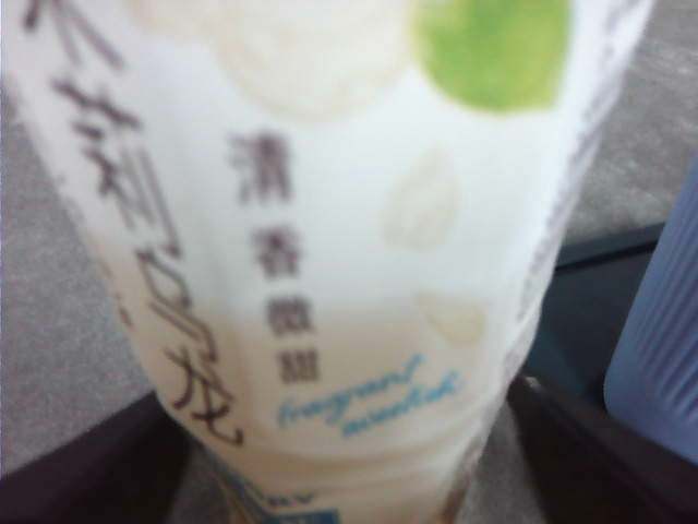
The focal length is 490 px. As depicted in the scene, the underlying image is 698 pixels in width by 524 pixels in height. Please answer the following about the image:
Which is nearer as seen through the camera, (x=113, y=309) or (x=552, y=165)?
(x=552, y=165)

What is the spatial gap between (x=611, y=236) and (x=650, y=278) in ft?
0.359

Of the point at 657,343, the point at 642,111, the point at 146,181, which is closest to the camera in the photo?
the point at 146,181

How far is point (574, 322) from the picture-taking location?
0.661 feet

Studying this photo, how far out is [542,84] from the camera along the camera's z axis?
43 mm

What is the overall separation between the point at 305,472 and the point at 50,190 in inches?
10.26

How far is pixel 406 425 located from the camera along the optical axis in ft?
0.201

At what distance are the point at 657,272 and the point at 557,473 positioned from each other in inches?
2.76

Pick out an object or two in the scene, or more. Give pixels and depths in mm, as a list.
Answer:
- pale tea bottle (326, 251): 44 mm

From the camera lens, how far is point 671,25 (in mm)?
451

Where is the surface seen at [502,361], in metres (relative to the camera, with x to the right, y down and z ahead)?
(0.021, 0.014, 0.070)

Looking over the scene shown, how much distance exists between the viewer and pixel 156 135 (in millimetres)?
38

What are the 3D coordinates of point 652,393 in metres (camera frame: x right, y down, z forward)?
(0.087, 0.038, 0.146)

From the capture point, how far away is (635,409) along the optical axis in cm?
15.6

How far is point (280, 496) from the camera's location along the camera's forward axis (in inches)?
2.76

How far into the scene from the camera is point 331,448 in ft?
0.198

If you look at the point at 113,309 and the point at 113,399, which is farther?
the point at 113,309

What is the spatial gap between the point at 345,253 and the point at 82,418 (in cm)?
16.8
